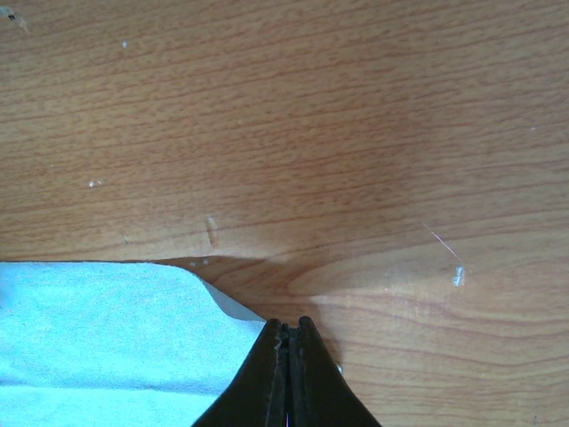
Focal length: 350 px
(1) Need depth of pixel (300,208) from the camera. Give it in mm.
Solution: 99 mm
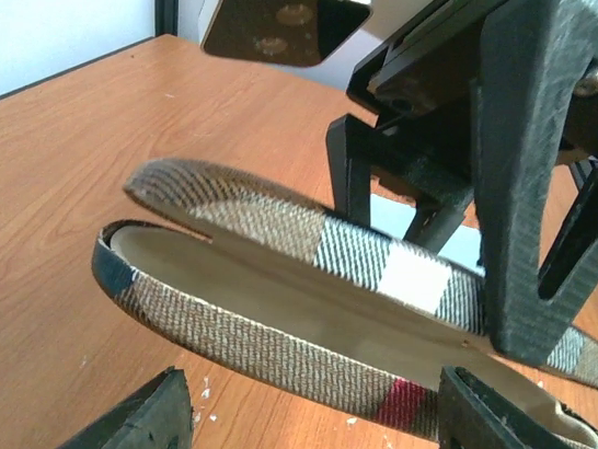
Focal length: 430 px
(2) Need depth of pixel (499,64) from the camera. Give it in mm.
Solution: 96 mm
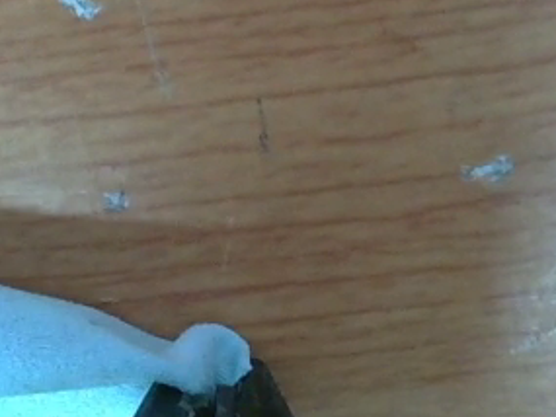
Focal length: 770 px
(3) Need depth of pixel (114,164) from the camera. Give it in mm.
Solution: 86 mm
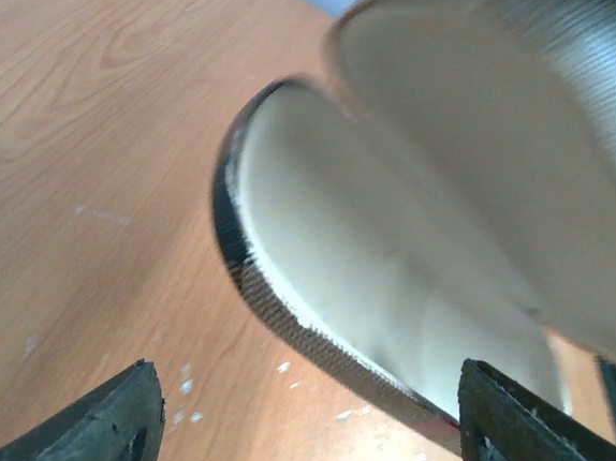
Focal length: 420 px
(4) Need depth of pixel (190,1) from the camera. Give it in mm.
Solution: 473 mm
